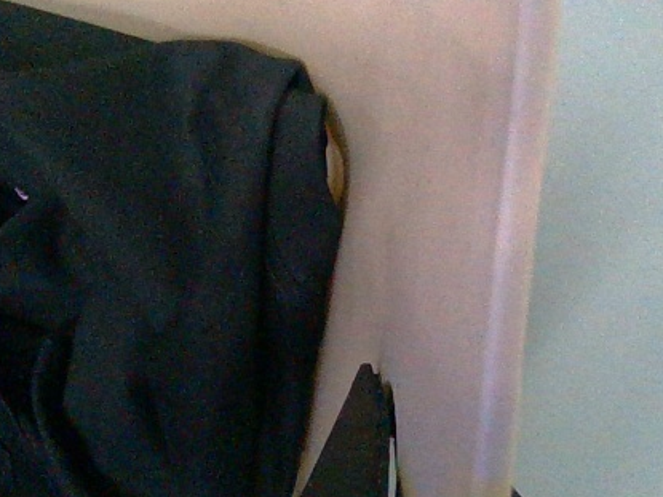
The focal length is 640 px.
**Question:** If you stretched a string from the folded black garment at (47, 328) straight to the spot at pixel (5, 47), how long would it be in inches?
**Answer:** About 3.6 inches, straight-line.

**Question:** If you stretched a string from the spot at pixel (235, 31) straight to the spot at pixel (7, 365), how long would it be in inches?
**Answer:** About 5.3 inches, straight-line.

**Question:** If you stretched a string from the spot at pixel (222, 405) straight to the spot at pixel (286, 47), how long would it be in inches?
**Answer:** About 4.2 inches, straight-line.

**Question:** If you stretched a string from the spot at pixel (166, 345) straight to the spot at pixel (96, 451), how long would it be in inches?
**Answer:** About 1.5 inches, straight-line.

